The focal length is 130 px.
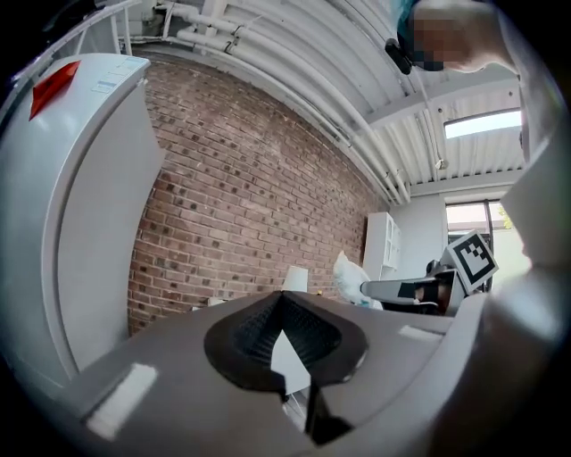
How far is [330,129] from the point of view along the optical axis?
1.26 meters

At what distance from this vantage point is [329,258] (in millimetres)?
1337

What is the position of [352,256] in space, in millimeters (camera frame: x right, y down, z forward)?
(866, 354, 1623)

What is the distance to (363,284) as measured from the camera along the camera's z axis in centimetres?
17.0

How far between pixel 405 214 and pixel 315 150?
272.1 centimetres

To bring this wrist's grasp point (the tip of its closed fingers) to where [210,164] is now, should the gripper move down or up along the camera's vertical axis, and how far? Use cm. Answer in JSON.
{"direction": "up", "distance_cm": 45.5}

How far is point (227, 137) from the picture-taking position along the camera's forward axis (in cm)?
78.0

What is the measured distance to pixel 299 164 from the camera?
1.13 m

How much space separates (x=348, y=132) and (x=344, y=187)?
0.65 metres

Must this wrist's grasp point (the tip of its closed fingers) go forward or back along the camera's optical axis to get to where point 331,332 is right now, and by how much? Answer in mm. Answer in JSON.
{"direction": "back", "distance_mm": 50}

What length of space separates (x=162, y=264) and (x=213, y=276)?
0.983 feet

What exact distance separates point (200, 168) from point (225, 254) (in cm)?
55.1

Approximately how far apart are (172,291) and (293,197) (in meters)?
1.06

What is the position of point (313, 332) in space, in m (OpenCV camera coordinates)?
(0.018, 0.065, 0.072)

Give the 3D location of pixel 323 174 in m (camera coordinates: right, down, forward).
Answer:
(0.389, -0.570, 1.316)

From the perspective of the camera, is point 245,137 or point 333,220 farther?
point 333,220

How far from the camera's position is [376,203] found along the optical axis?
7.163 feet

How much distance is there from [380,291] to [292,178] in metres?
1.06

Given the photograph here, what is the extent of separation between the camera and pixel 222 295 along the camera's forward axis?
75.4 centimetres

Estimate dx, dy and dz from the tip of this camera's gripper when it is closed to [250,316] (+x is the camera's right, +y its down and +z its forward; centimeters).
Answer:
(-2.9, -0.1, -3.9)

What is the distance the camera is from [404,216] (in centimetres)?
246.5

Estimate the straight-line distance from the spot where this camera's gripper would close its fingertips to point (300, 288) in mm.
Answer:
702

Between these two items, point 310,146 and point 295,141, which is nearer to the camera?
point 295,141

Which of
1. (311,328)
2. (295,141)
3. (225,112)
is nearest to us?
(311,328)

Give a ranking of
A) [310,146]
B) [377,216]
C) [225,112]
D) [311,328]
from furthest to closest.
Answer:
[377,216] > [310,146] > [225,112] > [311,328]

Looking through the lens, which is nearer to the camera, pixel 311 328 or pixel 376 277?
pixel 311 328

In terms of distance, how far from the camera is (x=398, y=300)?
0.12m
